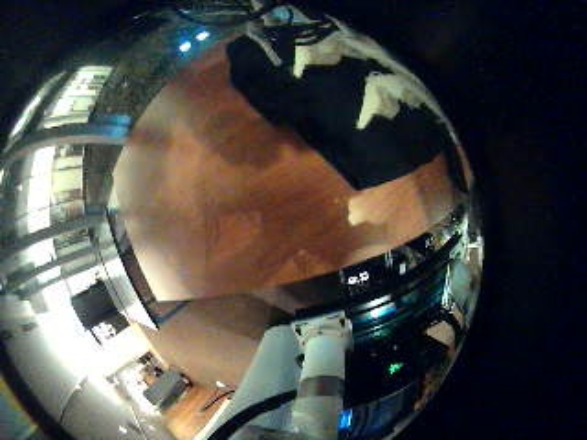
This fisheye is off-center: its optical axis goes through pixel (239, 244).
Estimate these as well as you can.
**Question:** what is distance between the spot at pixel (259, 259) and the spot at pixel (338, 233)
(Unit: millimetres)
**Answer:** ~131 millimetres.

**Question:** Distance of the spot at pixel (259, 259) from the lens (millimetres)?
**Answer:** ~234 millimetres.

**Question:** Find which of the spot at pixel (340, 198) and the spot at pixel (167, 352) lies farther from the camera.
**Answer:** The spot at pixel (167, 352).

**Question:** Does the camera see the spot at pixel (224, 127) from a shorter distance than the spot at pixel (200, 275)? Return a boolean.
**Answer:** True

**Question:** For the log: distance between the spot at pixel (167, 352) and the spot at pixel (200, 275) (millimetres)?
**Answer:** ~4928 millimetres.

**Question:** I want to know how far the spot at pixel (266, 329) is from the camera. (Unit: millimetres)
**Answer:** ~1225 millimetres.

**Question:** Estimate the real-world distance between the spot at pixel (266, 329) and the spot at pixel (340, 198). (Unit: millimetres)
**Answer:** ~1416 millimetres.

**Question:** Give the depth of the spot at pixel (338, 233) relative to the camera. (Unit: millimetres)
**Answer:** ~168 millimetres.

